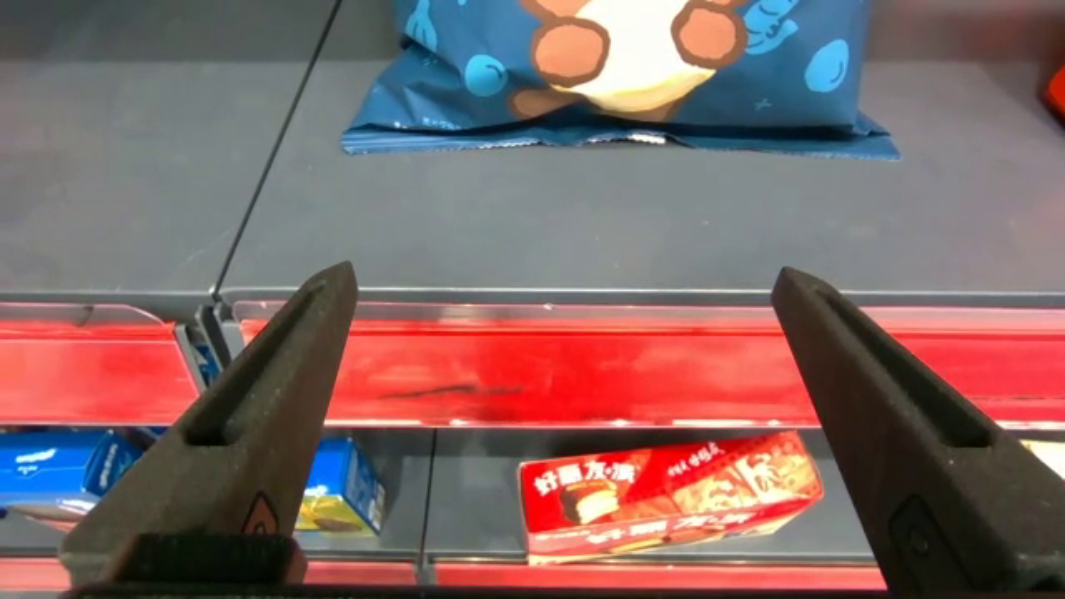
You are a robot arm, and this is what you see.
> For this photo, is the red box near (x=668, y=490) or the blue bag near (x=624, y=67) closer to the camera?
blue bag
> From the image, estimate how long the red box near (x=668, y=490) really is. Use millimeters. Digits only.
241
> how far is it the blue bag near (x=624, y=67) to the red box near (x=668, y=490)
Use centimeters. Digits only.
35.2
